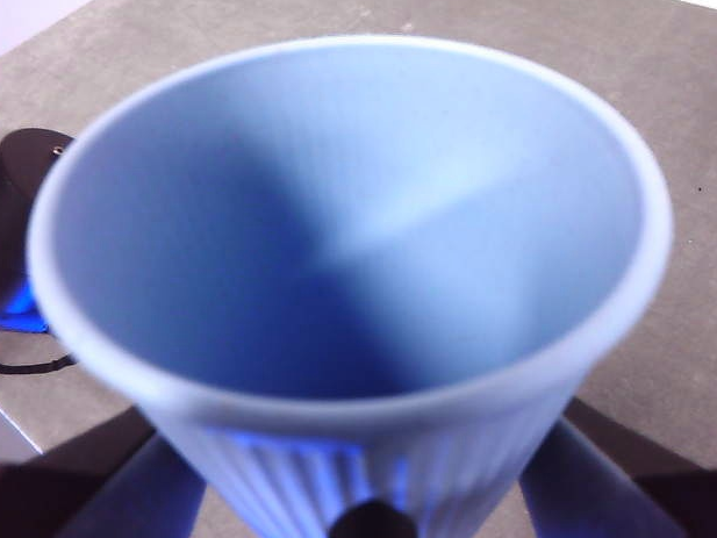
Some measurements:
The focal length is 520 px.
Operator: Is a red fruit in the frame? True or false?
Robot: false
Operator: Which of the spot at pixel (120, 230) and the spot at pixel (631, 246) is at the front, depth-wise?
Robot: the spot at pixel (631, 246)
Operator: Tell me how far into the scene the spot at pixel (486, 518) sits, measured from the camera.
Robot: 5.3 centimeters
Operator: Give a pixel on the cup, and its distance along the optical axis in centimeters. If it isn't there, say 'N/A'.
Robot: (356, 281), 13.1 centimeters
